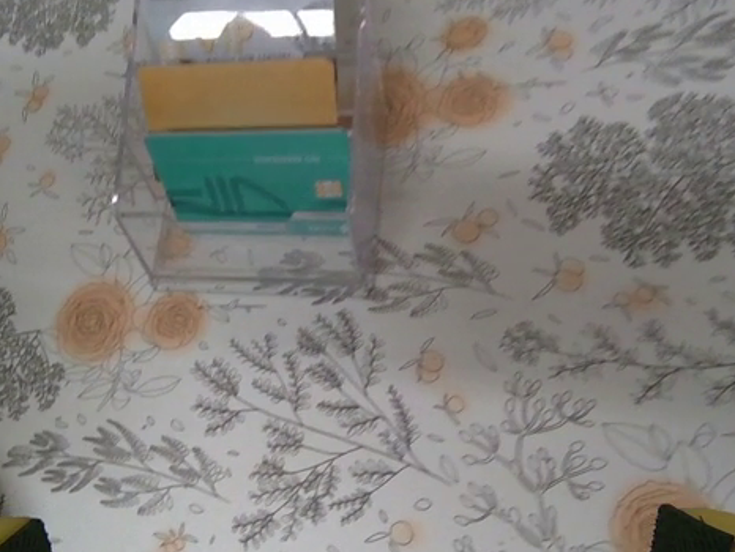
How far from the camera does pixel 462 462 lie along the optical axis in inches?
9.53

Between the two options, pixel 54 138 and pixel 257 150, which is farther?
pixel 54 138

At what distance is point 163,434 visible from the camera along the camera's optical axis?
0.27 meters

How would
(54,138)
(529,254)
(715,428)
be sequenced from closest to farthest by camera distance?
(715,428) → (529,254) → (54,138)

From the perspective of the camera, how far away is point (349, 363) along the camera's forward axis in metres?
0.26

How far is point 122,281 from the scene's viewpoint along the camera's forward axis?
29.4 cm

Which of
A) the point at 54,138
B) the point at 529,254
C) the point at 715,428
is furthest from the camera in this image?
the point at 54,138

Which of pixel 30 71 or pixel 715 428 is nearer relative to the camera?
pixel 715 428

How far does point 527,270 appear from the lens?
0.27m

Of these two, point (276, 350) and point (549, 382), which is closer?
point (549, 382)

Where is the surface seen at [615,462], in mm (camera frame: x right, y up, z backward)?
(94, -71, -233)

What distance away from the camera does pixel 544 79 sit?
295mm

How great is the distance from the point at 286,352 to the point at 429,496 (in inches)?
3.37

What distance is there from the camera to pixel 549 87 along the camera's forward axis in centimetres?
29.4

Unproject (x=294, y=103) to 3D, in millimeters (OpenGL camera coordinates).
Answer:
(-30, 70, -255)

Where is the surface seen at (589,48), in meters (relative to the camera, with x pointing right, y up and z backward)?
(0.104, 0.107, -0.297)

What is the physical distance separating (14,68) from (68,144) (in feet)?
0.23

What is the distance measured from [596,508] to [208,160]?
0.21 meters

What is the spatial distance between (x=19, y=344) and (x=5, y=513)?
7.9cm

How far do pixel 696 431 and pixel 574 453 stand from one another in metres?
0.05

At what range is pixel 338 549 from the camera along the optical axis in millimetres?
237

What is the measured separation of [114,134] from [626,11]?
0.26 m

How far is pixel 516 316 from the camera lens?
0.850ft
